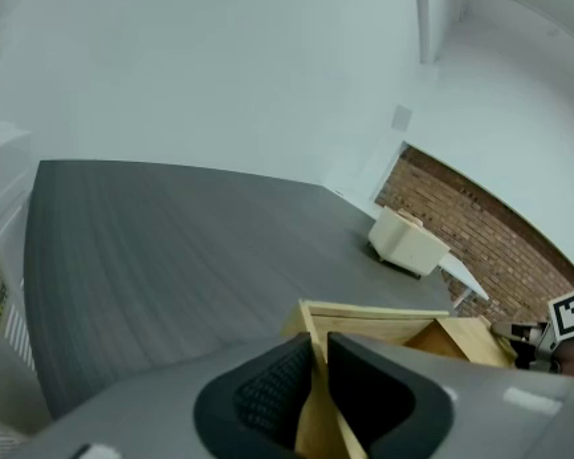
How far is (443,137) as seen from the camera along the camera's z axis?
138.0 centimetres

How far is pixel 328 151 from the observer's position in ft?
3.452

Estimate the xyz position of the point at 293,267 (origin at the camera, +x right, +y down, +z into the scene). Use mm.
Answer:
(10, 62, 324)

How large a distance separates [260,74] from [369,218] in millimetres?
797

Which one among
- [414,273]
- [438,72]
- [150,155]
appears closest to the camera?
[150,155]

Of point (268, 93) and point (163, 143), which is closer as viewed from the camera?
point (163, 143)

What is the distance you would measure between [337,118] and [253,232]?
33.47 inches

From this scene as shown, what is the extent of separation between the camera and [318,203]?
0.774 m

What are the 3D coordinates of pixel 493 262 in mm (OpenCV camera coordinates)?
(1962, 288, 1301)

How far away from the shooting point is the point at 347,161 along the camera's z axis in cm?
130.5

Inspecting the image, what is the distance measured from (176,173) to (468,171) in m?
2.046

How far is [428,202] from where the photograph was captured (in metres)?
1.638

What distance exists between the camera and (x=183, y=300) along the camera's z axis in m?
0.188

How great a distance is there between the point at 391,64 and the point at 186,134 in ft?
4.204

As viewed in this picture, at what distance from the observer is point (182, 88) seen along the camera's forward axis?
39.3 cm

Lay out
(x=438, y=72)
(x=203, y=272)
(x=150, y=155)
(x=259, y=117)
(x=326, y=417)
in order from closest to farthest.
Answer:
(x=326, y=417)
(x=203, y=272)
(x=150, y=155)
(x=259, y=117)
(x=438, y=72)

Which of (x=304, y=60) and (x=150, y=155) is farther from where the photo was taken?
(x=304, y=60)

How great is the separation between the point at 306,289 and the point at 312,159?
2.731ft

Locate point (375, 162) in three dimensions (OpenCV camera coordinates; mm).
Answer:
(807, -636, 1697)

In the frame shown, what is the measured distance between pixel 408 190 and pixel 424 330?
6.385 feet

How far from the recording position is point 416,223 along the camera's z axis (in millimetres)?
548

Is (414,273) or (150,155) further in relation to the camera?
(414,273)

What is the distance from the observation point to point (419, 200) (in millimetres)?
1691
